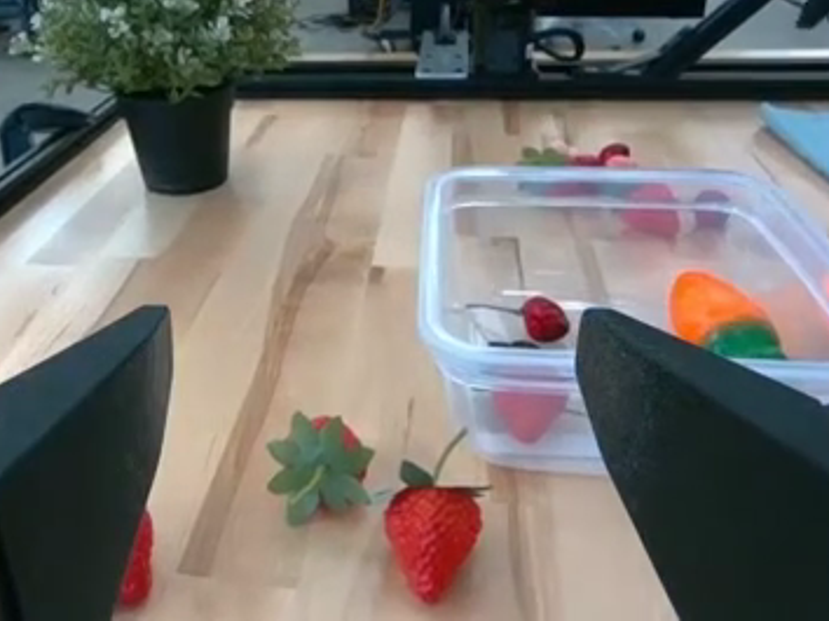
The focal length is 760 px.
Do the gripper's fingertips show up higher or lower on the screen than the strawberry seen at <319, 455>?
higher
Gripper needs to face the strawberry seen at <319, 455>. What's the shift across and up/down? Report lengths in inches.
left by 0.3 inches, then down by 5.1 inches
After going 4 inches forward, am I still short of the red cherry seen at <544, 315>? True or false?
true
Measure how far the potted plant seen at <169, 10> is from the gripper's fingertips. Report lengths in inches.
about 15.5 inches
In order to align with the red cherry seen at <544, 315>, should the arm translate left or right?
right
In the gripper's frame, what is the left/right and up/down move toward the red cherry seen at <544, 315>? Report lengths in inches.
right by 4.0 inches, then down by 4.5 inches
